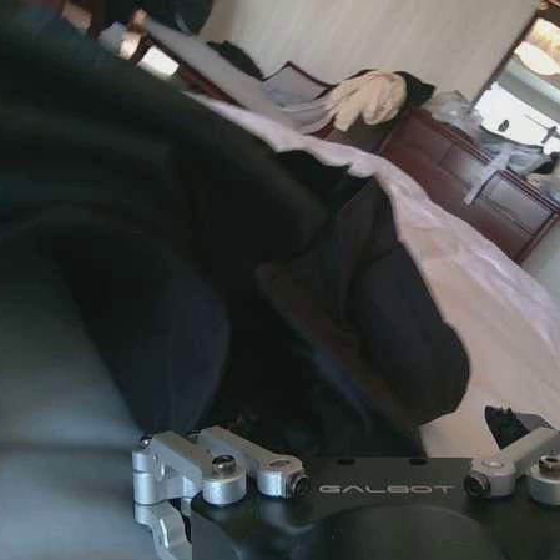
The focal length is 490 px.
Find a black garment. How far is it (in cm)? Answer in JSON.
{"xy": [165, 212], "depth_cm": 19.2}
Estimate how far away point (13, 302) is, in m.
0.238
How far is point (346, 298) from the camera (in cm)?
29.6
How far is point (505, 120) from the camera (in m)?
3.247
